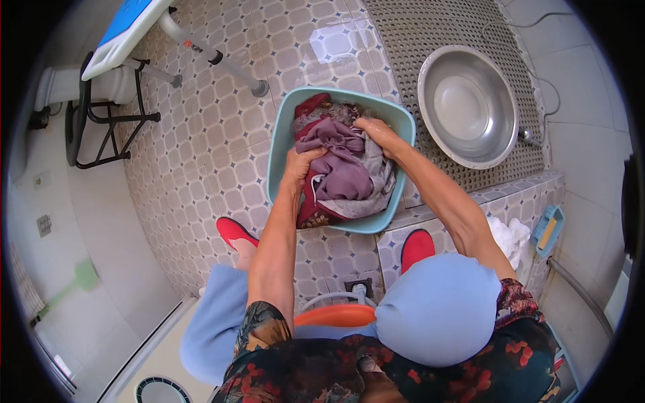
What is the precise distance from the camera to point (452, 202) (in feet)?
0.971

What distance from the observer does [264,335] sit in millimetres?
223

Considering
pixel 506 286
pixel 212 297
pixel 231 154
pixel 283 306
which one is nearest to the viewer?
pixel 506 286

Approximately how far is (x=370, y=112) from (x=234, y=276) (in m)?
0.511

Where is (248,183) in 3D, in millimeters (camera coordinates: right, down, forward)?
(-233, -73, 622)

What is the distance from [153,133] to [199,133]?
11.42 inches

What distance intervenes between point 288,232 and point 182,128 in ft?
1.942

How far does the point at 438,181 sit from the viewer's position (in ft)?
1.045

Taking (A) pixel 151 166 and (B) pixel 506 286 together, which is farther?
(A) pixel 151 166

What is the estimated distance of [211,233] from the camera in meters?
0.697

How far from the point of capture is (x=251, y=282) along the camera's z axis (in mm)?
324

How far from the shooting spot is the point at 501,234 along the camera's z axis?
38.4 centimetres

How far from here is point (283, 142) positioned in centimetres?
47.8

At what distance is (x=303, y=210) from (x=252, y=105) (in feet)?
1.191

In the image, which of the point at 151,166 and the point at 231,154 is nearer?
the point at 231,154

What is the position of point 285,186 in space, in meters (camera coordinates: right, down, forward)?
(-0.079, -0.041, 0.436)

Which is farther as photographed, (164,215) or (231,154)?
(164,215)

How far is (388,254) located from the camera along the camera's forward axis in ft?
1.665

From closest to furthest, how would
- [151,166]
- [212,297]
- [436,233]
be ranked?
[212,297]
[436,233]
[151,166]

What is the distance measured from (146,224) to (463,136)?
4.394ft

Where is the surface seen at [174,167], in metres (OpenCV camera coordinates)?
(-0.572, -0.151, 0.638)

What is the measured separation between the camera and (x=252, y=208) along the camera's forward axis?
0.650 meters

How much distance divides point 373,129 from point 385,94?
18.1cm
